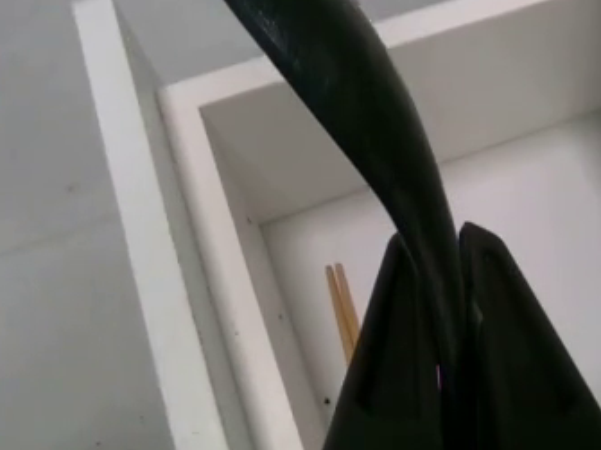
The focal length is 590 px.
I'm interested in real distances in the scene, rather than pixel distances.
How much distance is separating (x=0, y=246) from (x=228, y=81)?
2.171 ft

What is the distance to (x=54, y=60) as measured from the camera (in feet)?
3.113

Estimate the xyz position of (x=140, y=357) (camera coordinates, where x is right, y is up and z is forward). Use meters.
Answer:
(-0.188, -0.162, 0.740)

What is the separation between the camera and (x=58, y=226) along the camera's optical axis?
2.731 ft

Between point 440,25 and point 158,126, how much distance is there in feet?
0.470

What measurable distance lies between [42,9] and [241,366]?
3.037 ft

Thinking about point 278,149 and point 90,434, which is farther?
point 90,434

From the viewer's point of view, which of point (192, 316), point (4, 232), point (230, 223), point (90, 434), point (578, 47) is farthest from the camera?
point (4, 232)

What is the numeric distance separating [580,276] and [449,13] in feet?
0.599

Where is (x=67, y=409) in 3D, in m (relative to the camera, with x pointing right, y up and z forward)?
(-0.270, -0.219, 0.733)

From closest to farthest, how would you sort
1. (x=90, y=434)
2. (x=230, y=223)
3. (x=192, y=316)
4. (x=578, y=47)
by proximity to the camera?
(x=192, y=316), (x=230, y=223), (x=578, y=47), (x=90, y=434)

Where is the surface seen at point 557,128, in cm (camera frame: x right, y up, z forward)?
(18.1, 6.9, 39.3)

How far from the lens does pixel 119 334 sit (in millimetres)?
750

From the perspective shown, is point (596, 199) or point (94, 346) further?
point (94, 346)

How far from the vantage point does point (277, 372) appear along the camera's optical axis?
9.39 inches

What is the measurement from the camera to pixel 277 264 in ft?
1.304

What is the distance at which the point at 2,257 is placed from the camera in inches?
32.98

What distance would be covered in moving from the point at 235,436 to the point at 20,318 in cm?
67.4

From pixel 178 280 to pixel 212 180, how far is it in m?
0.075

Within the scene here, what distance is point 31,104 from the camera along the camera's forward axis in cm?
92.5

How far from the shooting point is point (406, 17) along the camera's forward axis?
0.290 meters

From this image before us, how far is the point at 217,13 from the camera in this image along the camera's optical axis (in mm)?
940
